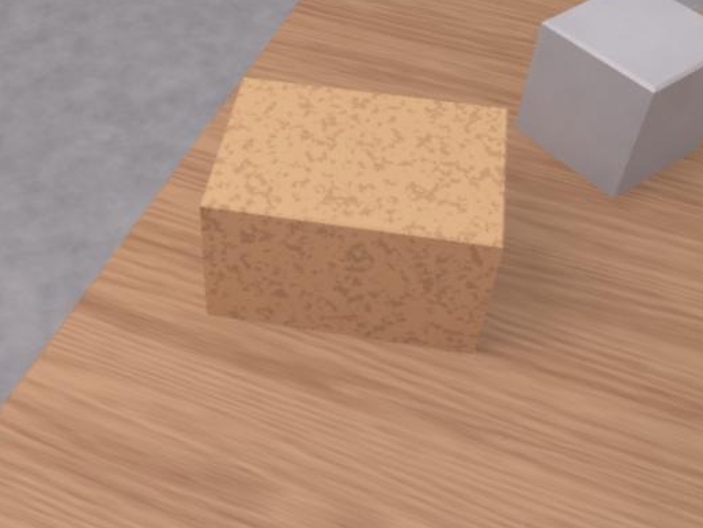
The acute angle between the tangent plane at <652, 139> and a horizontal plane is 90 degrees.
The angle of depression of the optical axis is 47 degrees.
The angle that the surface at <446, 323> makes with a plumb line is 0 degrees.
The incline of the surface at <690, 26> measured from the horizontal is 0 degrees.
